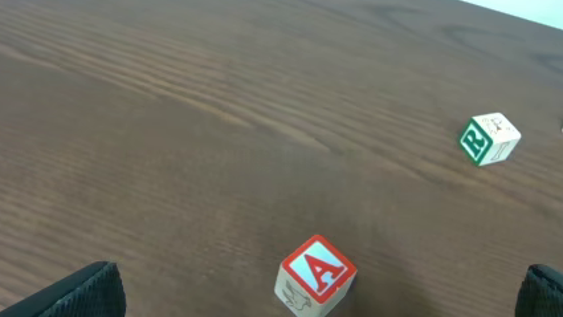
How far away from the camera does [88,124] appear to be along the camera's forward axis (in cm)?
31.2

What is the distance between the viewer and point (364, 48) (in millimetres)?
430

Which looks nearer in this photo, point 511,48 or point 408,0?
point 511,48

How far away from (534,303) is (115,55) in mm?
360

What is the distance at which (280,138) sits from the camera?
326 mm

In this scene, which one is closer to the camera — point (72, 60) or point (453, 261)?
point (453, 261)

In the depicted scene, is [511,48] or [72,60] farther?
[511,48]

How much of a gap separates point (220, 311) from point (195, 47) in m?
0.244

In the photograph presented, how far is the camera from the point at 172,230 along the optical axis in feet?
0.863

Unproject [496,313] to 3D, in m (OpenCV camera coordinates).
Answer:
(0.128, 0.092, 0.250)

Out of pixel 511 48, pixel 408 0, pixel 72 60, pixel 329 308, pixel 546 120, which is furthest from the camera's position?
pixel 408 0

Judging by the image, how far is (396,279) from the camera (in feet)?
0.846

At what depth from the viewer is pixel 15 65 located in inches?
13.50

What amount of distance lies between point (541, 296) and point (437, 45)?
419 mm

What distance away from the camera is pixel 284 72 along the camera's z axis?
0.383 m

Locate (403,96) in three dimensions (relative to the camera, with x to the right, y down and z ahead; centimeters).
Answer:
(11.2, -5.7, 38.3)

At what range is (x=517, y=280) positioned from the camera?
10.46 inches

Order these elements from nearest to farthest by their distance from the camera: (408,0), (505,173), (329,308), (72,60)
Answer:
(329,308) < (505,173) < (72,60) < (408,0)

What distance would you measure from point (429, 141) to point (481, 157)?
42 millimetres

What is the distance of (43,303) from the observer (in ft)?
0.253

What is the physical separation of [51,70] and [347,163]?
240mm

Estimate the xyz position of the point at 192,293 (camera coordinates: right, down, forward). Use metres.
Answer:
(-0.047, 0.072, 0.238)

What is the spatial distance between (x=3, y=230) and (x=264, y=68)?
0.226 m
